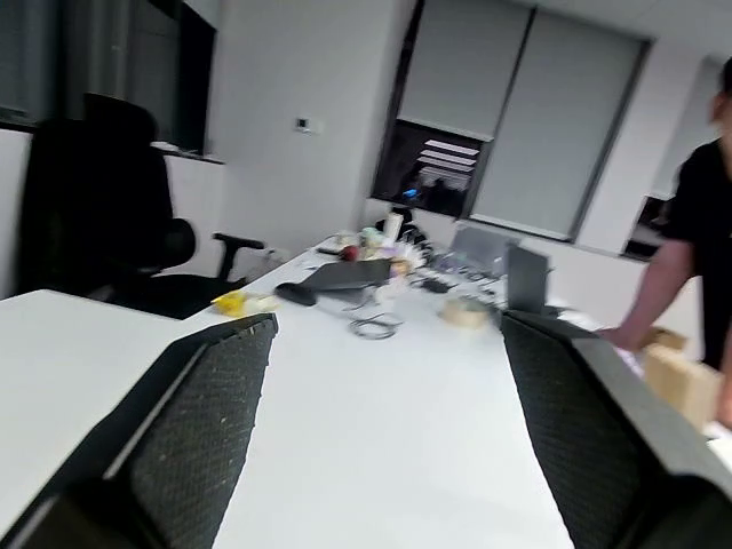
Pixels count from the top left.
[request] Farther one, the point at (363, 396) or the point at (418, 477)?
[reply] The point at (363, 396).
[request] Need depth of the point at (238, 448) from the camera. A rough figure will do. Say it as you would aloud.
[reply] Three inches.
[request] Give the 3D distance separating the point at (238, 448) and the point at (418, 477). A rough figure will do. Say it as you would aloud.
[reply] Thirteen inches.
[request] Could you work out the distance between the point at (315, 429) and the point at (353, 445)? A rough figure will do. Say it as you would aloud.
[reply] Two inches.
[request] depth of the point at (694, 249)
A rough figure will do. Say it as you would aloud.
[reply] Thirty-five inches.
[request] What depth would a depth sensor at the camera report for the point at (353, 445)? A rough figure will do. Say it as you would aloud.
[reply] Fifteen inches.
[request] Based on this photo, what's the distance between the point at (363, 396) and the point at (694, 249)? A rough figure will do. Say it as you would aloud.
[reply] Thirty-eight inches.
